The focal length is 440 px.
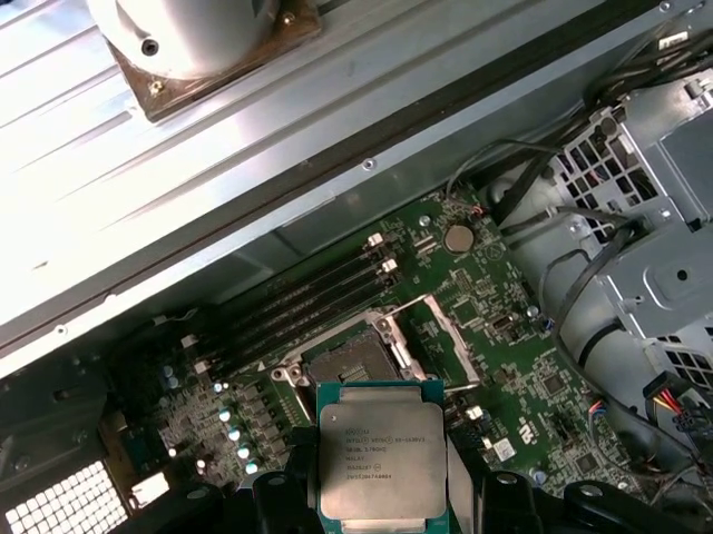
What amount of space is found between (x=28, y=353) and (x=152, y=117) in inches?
8.85

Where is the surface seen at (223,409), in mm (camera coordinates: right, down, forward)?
(-93, 96, 307)

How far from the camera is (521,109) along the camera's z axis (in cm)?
24.4

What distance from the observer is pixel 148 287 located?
0.566ft

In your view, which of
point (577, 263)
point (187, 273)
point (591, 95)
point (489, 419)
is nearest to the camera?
point (187, 273)

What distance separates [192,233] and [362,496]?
0.115 metres

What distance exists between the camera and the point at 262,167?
0.334m

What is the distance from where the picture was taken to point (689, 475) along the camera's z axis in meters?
0.290

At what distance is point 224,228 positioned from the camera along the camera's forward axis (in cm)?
17.5

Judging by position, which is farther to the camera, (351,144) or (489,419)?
(489,419)

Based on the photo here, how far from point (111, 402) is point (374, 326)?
18.6 cm

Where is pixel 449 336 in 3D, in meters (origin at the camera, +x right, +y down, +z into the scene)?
(0.067, 0.046, 0.315)

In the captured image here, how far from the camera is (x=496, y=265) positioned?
1.046 ft

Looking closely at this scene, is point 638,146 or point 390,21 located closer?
point 638,146

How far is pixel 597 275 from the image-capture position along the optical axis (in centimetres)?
24.5

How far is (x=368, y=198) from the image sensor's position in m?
0.256

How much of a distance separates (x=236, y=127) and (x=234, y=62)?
47mm

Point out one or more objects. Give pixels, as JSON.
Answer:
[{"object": "cpu cover", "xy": [447, 334]}]
